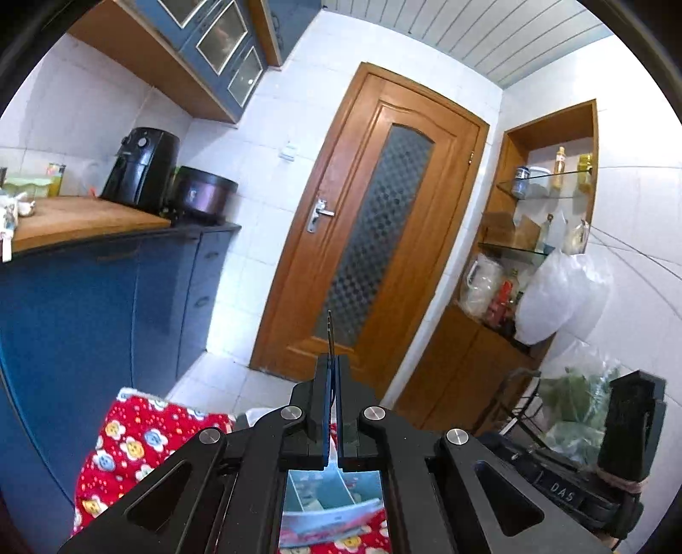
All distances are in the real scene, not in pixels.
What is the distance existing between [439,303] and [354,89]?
1.323 meters

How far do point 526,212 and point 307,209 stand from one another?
1.194 meters

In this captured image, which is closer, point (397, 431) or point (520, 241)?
point (397, 431)

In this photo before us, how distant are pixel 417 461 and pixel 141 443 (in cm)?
41.9

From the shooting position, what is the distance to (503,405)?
0.423 m

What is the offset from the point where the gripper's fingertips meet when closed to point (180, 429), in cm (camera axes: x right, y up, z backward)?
(-25.5, -19.0, -20.4)

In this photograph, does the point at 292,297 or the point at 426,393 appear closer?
the point at 426,393

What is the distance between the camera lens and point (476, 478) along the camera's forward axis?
4.7 centimetres

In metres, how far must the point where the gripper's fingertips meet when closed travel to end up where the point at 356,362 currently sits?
1.462

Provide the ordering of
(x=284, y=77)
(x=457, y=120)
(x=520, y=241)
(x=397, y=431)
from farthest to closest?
(x=457, y=120), (x=284, y=77), (x=520, y=241), (x=397, y=431)

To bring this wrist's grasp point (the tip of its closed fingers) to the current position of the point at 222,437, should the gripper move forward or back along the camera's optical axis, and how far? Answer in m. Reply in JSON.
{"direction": "back", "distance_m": 0.066}

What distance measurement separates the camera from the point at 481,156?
1267mm

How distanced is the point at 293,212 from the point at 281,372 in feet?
3.037

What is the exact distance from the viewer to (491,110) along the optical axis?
1.188m

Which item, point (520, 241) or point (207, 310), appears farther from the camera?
point (207, 310)

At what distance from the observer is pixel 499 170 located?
3.785 ft

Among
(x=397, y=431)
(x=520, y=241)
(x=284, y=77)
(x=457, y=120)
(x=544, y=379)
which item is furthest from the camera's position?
(x=457, y=120)

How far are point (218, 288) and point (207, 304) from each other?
0.449 feet

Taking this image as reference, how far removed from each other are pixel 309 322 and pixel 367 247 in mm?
522

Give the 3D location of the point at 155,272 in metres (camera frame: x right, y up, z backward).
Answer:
(-0.544, 0.058, -0.662)

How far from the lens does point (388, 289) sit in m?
1.441

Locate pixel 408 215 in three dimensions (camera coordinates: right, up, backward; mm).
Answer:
(396, 417, -1352)

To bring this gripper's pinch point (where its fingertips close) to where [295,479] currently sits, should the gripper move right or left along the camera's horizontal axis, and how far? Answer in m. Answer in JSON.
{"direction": "left", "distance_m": 0.047}

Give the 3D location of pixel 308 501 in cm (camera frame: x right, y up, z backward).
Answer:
(-3.7, -28.4, -27.4)

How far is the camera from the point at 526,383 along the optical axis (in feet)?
2.191

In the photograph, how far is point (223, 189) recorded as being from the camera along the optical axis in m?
1.012

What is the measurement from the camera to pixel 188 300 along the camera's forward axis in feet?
3.276
